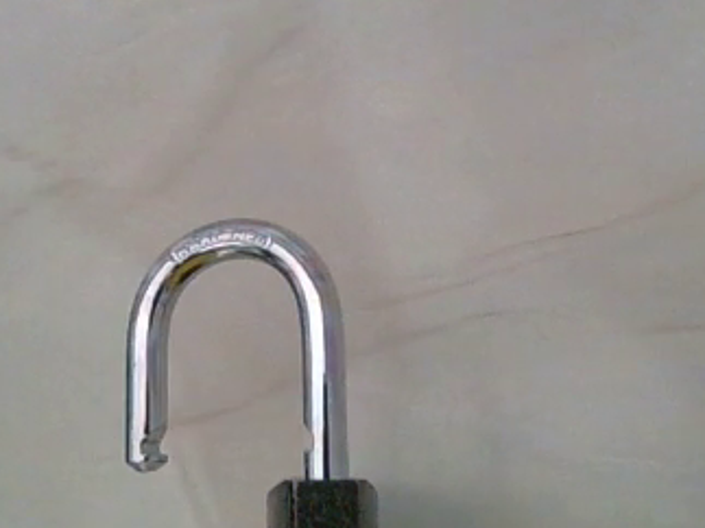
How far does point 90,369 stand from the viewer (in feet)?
0.508

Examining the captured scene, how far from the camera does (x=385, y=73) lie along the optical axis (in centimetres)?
14.5

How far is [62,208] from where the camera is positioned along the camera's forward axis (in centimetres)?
17.0

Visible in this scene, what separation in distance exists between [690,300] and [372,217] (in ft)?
0.162

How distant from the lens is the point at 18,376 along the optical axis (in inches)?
6.37

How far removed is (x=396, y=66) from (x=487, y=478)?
6.9 cm

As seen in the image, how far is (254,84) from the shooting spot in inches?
6.19

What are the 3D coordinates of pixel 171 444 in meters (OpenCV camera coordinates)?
(-0.030, 0.030, 0.142)

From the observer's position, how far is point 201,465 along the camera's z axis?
139 millimetres

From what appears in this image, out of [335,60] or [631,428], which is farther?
[335,60]

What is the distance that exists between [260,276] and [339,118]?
0.098 feet

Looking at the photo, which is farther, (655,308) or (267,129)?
(267,129)

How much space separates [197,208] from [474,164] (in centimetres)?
5.2

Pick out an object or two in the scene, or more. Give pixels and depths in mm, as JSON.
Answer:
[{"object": "padlock", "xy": [324, 513], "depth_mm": 90}]

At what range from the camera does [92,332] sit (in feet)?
0.515

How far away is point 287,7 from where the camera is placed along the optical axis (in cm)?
15.9

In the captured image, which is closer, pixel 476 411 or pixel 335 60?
pixel 476 411

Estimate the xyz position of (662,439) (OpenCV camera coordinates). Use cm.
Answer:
(3.9, 2.2, 11.0)
